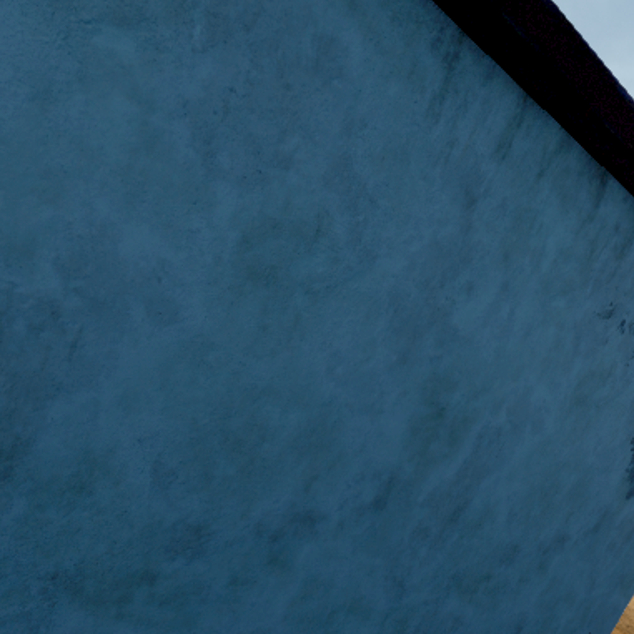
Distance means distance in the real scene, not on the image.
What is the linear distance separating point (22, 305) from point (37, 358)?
0.18 meters

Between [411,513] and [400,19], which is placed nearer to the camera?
[400,19]

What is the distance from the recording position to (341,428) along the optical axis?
2461mm

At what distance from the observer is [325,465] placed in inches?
97.2

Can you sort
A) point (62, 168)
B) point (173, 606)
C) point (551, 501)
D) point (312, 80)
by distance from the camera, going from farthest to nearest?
point (551, 501)
point (173, 606)
point (312, 80)
point (62, 168)

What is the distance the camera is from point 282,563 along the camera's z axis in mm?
2496

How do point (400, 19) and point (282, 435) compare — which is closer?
point (400, 19)

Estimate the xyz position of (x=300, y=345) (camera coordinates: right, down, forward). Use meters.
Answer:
(-0.07, 0.13, 2.21)

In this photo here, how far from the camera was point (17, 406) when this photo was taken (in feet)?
5.51

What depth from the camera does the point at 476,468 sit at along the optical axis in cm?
311

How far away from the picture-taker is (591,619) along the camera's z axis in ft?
15.6

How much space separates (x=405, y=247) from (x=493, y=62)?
0.80m

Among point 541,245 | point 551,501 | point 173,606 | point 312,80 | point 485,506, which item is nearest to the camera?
point 312,80

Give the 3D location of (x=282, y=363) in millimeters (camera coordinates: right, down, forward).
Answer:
(-147, 205, 2187)

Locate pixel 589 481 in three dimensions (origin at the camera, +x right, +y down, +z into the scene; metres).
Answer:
(2.01, 1.23, 3.89)

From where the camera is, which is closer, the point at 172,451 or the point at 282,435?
the point at 172,451

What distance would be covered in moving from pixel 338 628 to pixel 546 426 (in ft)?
5.84

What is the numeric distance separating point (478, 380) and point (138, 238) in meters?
1.93

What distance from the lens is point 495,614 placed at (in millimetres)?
3780

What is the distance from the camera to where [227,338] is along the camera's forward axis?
202cm

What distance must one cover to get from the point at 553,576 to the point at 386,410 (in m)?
2.67

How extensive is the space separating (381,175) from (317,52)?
0.50m

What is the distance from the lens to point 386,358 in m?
2.49
